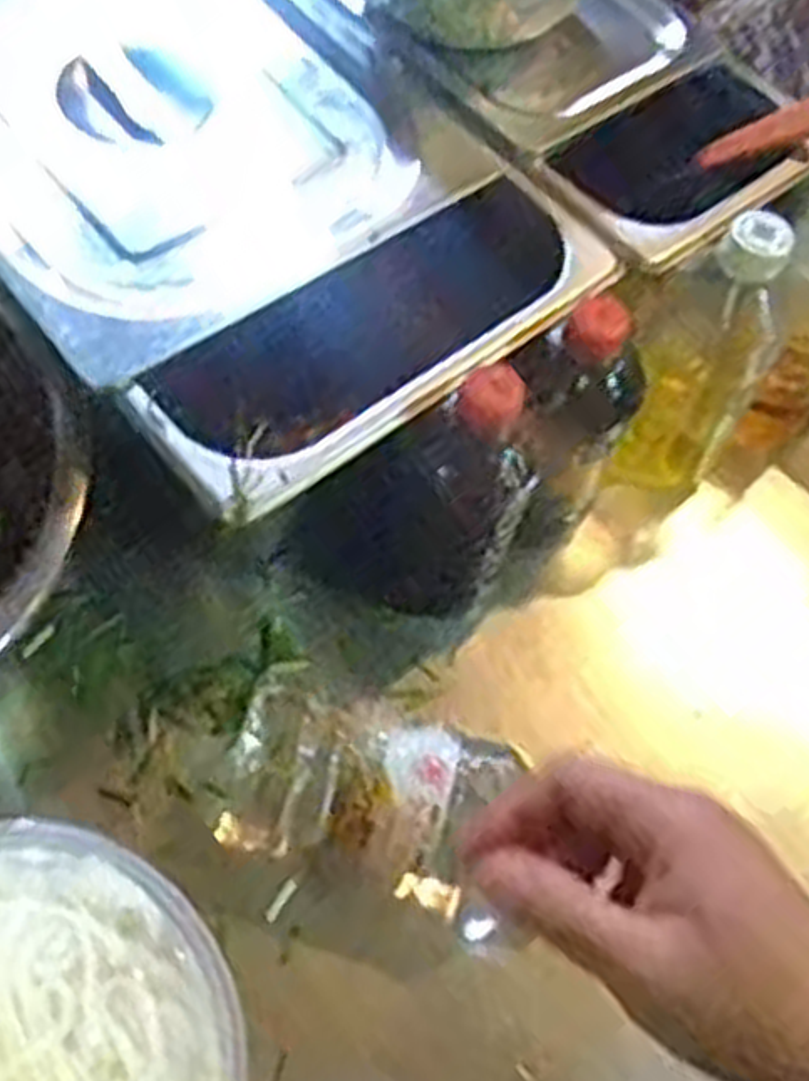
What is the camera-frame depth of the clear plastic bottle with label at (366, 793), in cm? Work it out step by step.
Edges: (212, 801), (506, 924)
Real size across the view ≈ 14.6 cm
Apparent size = √((506 − 212)² + (924 − 801)²) = 319 px
Focal length ≈ 1290 px
Depth = focal length × real size ÷ apparent size = 1290 × 14.6 ÷ 319 = 59.0 cm
